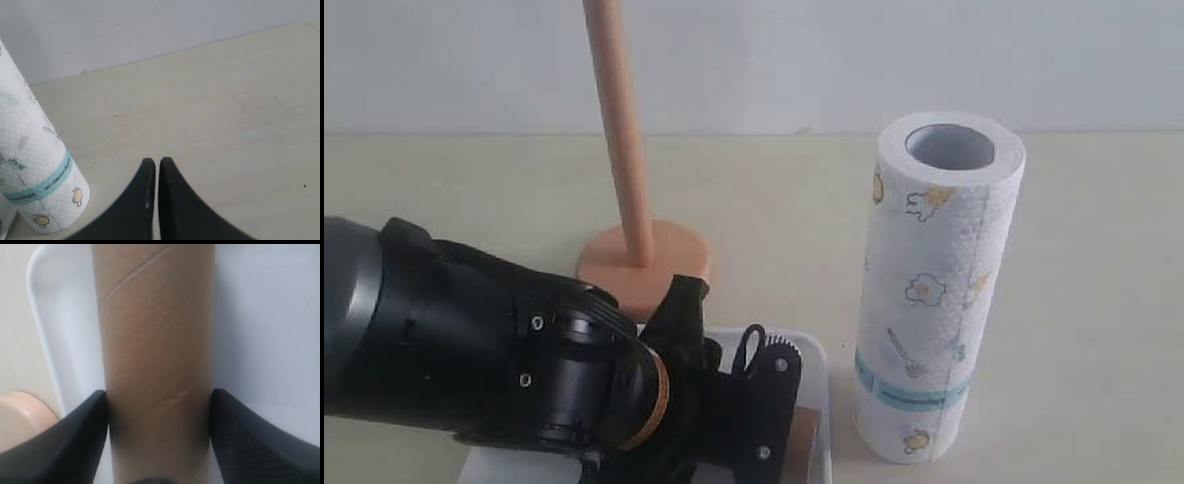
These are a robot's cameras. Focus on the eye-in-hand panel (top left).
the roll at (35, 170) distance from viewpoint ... 0.261 m
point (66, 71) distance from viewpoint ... 0.694 m
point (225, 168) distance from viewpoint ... 0.324 m
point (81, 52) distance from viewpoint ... 0.662 m
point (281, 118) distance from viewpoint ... 0.374 m
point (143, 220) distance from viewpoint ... 0.068 m
